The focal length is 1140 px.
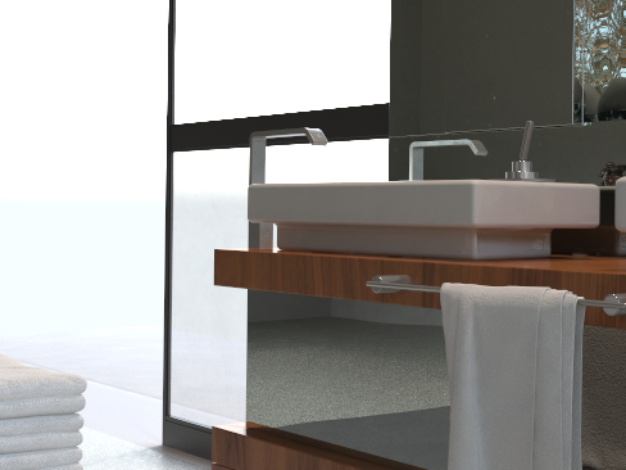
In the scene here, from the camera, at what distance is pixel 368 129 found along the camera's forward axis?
303 cm

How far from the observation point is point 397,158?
111 inches

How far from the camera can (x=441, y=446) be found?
2.07 metres

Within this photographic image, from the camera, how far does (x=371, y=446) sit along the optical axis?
223 cm

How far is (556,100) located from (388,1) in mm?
3103

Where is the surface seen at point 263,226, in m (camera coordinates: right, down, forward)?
(-0.12, -0.02, 2.80)

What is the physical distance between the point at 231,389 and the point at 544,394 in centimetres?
755

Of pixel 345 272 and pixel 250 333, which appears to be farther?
pixel 250 333

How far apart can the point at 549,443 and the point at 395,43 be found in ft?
4.59

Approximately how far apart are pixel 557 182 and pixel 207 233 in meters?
4.24

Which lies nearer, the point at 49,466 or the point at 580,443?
the point at 49,466

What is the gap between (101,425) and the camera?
4286 millimetres

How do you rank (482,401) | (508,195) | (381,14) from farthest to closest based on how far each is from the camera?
(381,14)
(508,195)
(482,401)

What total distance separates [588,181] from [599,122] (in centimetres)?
12

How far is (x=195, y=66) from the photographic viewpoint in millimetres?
6399

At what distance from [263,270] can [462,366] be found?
0.74m

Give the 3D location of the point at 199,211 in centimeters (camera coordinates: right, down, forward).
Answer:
(-61, -13, 630)

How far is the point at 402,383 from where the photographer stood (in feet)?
7.08

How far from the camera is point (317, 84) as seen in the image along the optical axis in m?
5.65

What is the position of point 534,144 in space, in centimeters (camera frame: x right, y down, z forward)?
(48, -20, 244)

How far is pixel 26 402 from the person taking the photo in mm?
1106

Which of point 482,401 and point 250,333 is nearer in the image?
point 482,401

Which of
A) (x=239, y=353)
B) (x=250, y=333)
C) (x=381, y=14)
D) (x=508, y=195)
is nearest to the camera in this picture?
(x=508, y=195)
